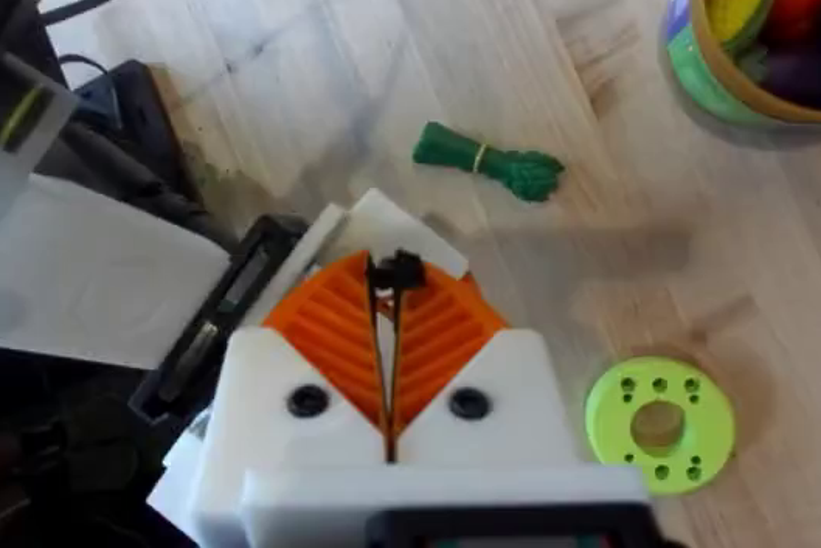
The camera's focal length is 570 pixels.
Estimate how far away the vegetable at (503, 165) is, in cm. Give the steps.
Actual size ≈ 9.8 cm
Edge pixels: (421, 136), (557, 185)
Apparent size = sqrt((557 - 421)^2 + (185 - 136)^2) = 145 px
Depth = focal length * actual size / apparent size = 570 * 9.8 / 145 = 38.5 cm
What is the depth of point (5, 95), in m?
0.14
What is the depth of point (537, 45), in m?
0.41
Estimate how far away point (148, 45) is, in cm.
46.0
